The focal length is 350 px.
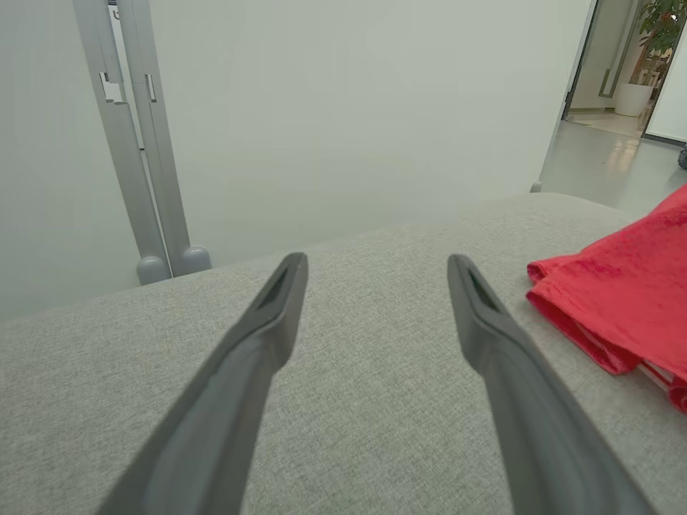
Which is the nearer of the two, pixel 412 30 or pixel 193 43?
pixel 193 43

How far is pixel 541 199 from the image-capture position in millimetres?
542

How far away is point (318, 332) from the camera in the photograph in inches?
9.46

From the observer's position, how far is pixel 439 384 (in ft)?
0.665

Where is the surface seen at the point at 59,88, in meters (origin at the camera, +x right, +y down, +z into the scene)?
(-0.343, -0.205, 0.427)

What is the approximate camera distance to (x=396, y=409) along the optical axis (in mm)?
189

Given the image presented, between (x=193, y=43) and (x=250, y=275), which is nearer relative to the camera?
(x=250, y=275)

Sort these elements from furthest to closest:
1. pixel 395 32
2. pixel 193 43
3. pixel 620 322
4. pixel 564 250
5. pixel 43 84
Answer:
pixel 395 32 > pixel 193 43 > pixel 43 84 > pixel 564 250 > pixel 620 322

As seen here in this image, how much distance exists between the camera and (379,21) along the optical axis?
0.575 metres

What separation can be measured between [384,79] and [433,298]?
1.657 ft

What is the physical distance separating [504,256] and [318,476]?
0.272m

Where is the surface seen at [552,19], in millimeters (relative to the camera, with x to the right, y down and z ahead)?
(491, -561, 763)

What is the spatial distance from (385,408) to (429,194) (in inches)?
27.61

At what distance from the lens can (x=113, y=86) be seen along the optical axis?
0.453 metres

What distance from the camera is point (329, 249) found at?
0.365 metres

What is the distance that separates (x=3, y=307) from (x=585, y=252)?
0.713 m

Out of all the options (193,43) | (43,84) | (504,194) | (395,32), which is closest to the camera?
(43,84)

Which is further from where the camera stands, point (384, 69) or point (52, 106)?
point (384, 69)

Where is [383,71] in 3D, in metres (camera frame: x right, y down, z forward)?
(0.074, -0.338, 0.622)

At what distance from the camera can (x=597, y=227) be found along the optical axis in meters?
0.427

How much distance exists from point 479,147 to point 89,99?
768 mm

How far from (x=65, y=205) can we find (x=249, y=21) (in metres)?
0.359

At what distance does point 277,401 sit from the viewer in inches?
7.58
